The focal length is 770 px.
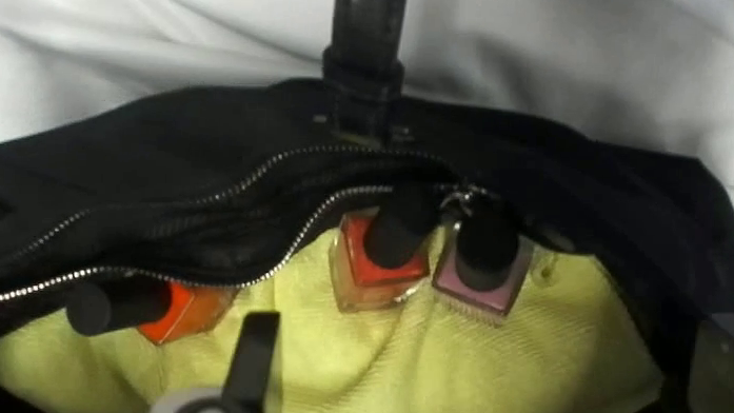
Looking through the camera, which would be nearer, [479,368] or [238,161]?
[238,161]

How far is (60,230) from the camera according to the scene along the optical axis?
0.233 metres

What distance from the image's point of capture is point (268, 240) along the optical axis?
0.247m

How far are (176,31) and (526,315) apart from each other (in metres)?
0.162

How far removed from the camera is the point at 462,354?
273 mm

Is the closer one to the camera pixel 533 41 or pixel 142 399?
pixel 533 41

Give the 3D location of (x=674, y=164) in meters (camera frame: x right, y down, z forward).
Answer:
(0.107, -0.014, 0.274)

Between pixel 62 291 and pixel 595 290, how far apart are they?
0.581 feet

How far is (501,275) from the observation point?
239 mm

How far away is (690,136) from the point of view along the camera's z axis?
27.8cm

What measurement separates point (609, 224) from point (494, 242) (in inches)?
1.68

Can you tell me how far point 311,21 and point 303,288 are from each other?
0.097 meters

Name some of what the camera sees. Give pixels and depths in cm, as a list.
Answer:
- orange bottle (189,312): 26.2 cm
- mauve bottle (483,281): 24.0 cm
- red bottle (382,264): 24.7 cm
- black bag (120,149): 21.4 cm

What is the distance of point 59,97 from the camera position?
12.18 inches

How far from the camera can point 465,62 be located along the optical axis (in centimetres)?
27.8

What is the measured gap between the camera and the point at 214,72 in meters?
0.288

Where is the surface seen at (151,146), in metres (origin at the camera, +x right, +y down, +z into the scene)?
(-0.061, -0.017, 0.215)

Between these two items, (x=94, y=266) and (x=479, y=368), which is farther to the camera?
(x=479, y=368)
